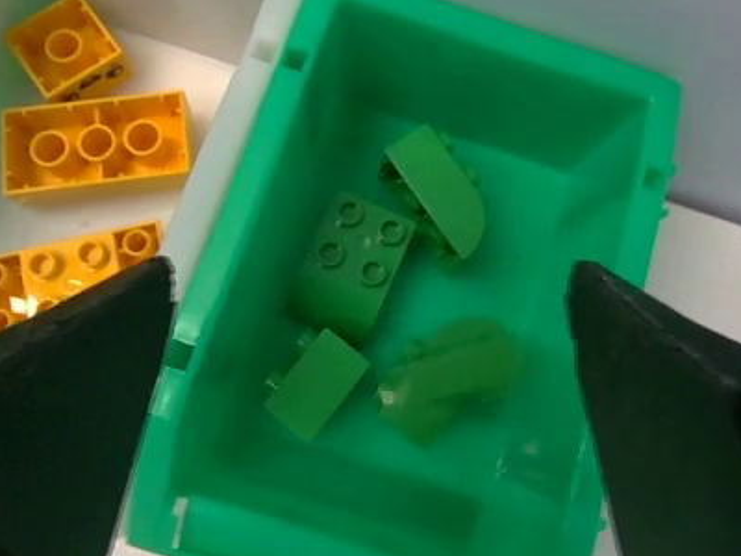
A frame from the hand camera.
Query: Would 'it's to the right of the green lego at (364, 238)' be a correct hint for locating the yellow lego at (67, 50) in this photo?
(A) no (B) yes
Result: A
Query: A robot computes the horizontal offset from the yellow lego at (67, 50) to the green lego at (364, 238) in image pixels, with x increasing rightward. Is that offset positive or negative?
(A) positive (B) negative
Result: A
